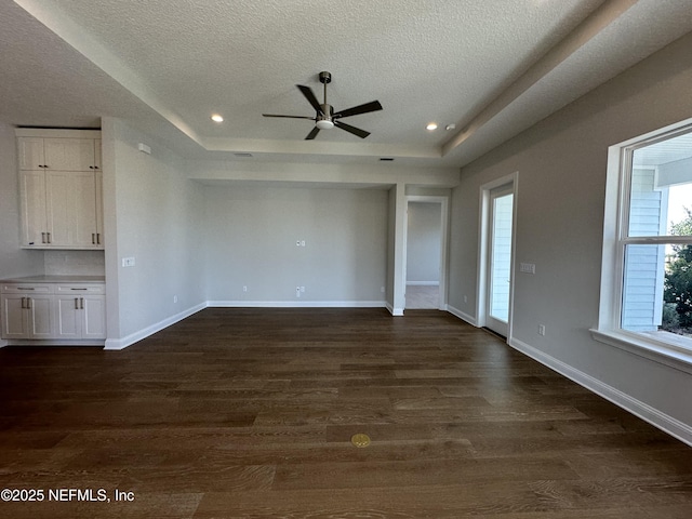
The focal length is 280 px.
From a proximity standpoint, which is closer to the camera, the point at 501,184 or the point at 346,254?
the point at 501,184

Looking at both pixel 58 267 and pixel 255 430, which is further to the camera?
pixel 58 267

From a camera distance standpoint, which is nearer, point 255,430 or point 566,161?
point 255,430

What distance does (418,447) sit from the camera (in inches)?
71.2

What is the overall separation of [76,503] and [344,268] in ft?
15.7

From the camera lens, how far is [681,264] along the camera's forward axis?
2064mm

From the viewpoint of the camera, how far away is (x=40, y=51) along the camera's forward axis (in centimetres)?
214

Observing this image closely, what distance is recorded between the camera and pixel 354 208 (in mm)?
5809

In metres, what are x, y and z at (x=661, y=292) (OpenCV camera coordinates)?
(2.51, 0.26, 2.20)

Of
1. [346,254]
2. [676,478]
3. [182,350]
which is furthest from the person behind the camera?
[346,254]

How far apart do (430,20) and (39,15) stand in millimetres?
2692

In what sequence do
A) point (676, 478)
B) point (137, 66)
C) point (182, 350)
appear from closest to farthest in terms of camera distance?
point (676, 478), point (137, 66), point (182, 350)

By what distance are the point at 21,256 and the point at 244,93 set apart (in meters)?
3.66

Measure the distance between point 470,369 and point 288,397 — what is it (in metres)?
1.92

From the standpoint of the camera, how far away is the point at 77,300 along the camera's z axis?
3.39 meters

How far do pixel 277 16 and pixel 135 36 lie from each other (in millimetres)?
1179

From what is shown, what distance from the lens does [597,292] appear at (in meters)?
2.54

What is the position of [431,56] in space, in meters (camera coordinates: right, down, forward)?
(0.74, -1.75, 2.39)

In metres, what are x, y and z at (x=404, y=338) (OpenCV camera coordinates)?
(0.84, 1.14, 3.96)

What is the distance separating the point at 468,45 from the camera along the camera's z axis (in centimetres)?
225

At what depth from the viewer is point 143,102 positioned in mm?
2883

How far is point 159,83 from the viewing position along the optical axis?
2828mm

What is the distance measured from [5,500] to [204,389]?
3.90ft
